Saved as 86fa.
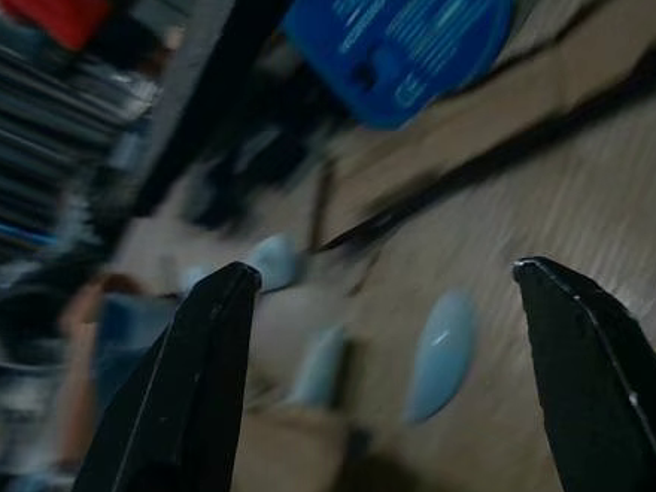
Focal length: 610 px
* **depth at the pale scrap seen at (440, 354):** 160 millimeters
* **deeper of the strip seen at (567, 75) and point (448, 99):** Point (448, 99)
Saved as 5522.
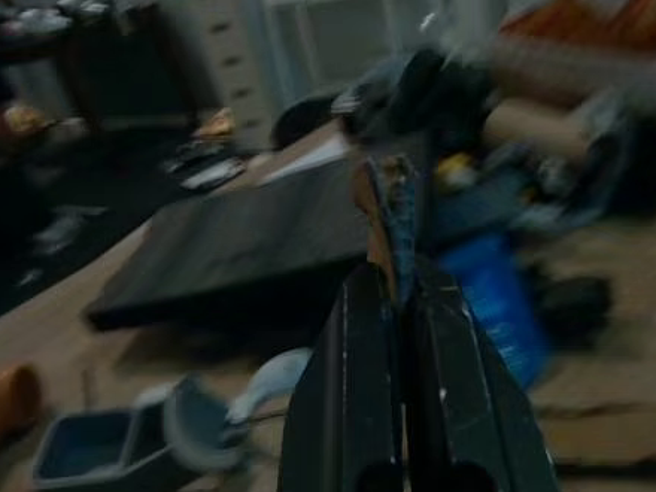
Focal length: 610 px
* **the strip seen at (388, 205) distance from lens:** 104 millimeters
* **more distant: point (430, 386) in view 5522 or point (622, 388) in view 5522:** Point (622, 388) in view 5522
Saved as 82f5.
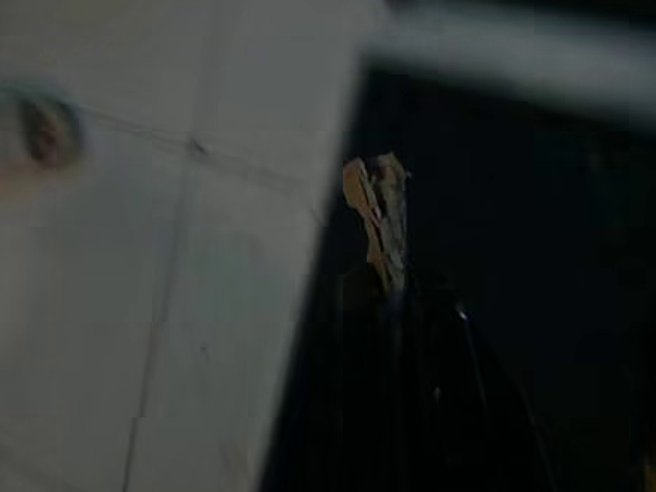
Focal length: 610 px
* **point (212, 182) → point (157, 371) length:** 294 millimeters
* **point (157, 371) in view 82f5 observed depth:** 889 millimeters
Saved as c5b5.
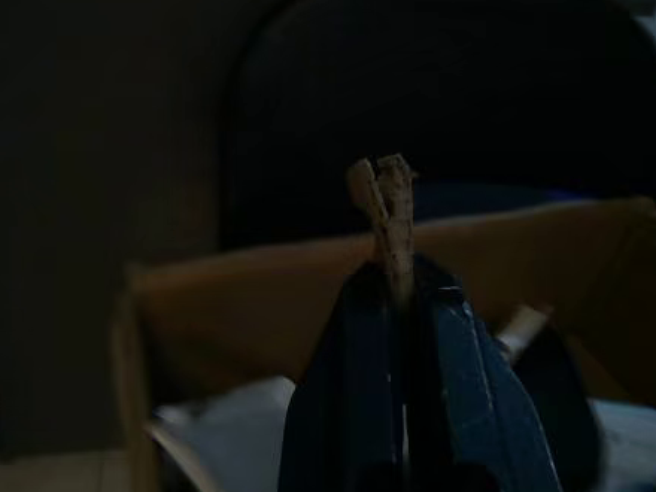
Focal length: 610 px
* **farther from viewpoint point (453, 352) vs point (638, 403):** Point (638, 403)
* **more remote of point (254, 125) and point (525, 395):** Point (254, 125)
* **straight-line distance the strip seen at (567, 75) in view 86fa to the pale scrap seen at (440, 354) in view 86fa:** 77 millimeters
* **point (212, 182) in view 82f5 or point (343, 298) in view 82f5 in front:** Point (343, 298) in view 82f5
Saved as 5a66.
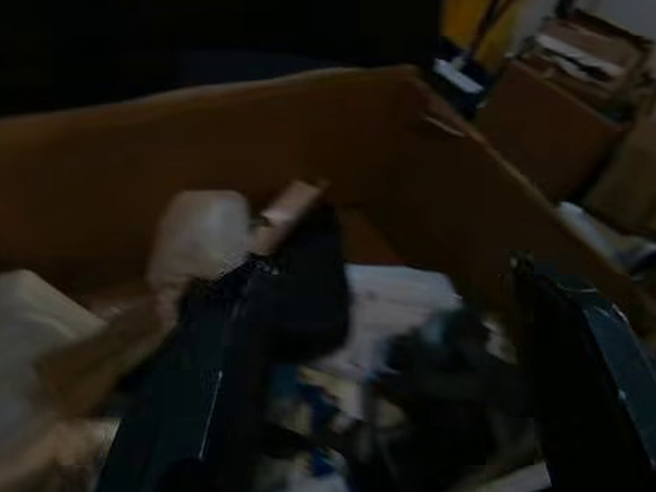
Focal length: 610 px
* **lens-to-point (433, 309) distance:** 463 millimeters
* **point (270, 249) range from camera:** 483 millimeters
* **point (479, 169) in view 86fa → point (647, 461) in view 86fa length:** 110 millimeters
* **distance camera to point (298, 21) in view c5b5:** 419 millimeters
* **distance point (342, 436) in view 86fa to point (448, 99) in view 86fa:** 104 millimeters
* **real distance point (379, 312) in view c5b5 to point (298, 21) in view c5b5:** 374 millimeters
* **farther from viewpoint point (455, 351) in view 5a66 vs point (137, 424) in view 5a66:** Point (455, 351) in view 5a66
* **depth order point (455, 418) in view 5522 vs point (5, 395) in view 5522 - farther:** Point (5, 395) in view 5522
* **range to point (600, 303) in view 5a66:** 85 millimeters
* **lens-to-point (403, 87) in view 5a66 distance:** 523 millimeters
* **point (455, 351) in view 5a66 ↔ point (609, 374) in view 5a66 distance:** 367 millimeters
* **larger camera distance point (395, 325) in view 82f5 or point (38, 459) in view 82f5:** Point (38, 459) in view 82f5
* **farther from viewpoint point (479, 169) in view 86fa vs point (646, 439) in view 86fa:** Point (479, 169) in view 86fa
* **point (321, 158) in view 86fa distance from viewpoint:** 265 millimeters
